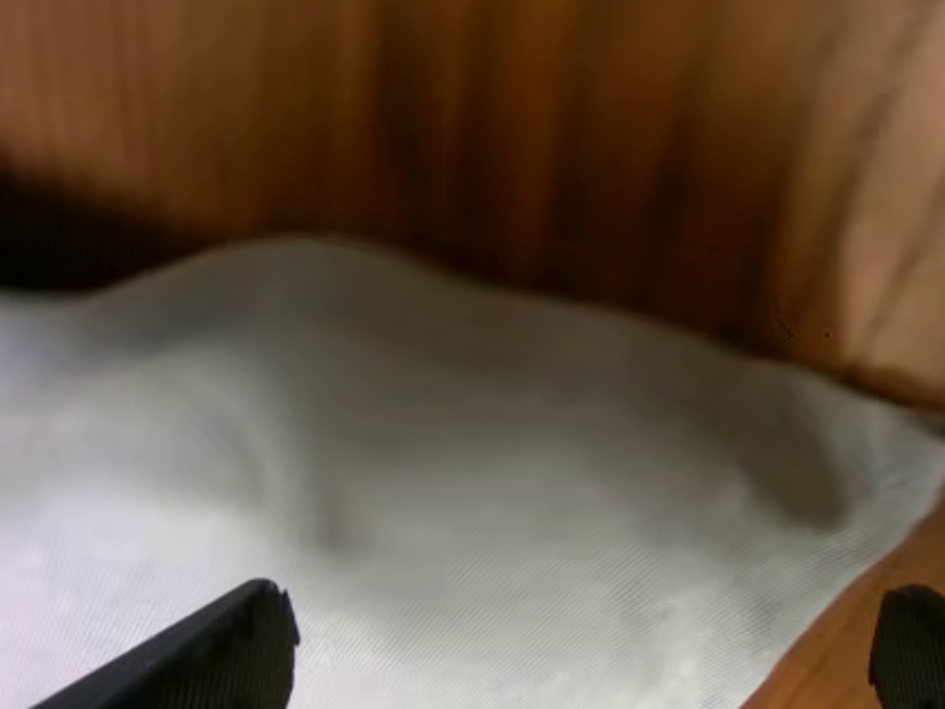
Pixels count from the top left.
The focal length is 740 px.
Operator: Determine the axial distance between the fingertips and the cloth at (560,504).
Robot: 0.8 inches.
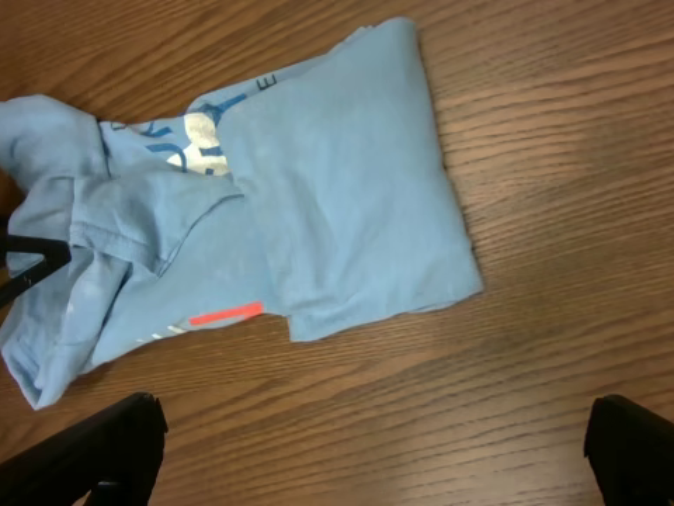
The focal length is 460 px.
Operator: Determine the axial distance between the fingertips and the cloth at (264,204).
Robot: 8.3 inches.
